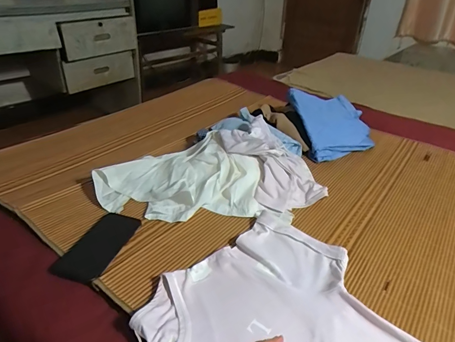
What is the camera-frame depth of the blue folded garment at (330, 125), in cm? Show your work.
Edge pixels: (294, 88), (321, 162)
Physical size parallel to the image plane ≈ 25.6 cm
Size in pixels = sqrt((321 - 294)^2 + (162 - 88)^2) = 79 px
Focal length ≈ 320 px
Distance = focal length * physical size / size in pixels = 320 * 25.6 / 79 = 103.7 cm
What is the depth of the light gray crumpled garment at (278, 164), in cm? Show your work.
Edge pixels: (236, 129), (302, 207)
Physical size parallel to the image plane ≈ 25.9 cm
Size in pixels = sqrt((302 - 236)^2 + (207 - 129)^2) = 102 px
Distance = focal length * physical size / size in pixels = 320 * 25.9 / 102 = 81.3 cm
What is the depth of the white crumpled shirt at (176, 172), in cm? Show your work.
Edge pixels: (93, 184), (261, 172)
Physical size parallel to the image plane ≈ 39.6 cm
Size in pixels = sqrt((261 - 93)^2 + (184 - 172)^2) = 168 px
Distance = focal length * physical size / size in pixels = 320 * 39.6 / 168 = 75.4 cm
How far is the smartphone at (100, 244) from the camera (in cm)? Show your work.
Edge pixels: (65, 279), (131, 217)
Physical size parallel to the image plane ≈ 16.7 cm
Size in pixels = sqrt((131 - 65)^2 + (279 - 217)^2) = 91 px
Distance = focal length * physical size / size in pixels = 320 * 16.7 / 91 = 58.7 cm
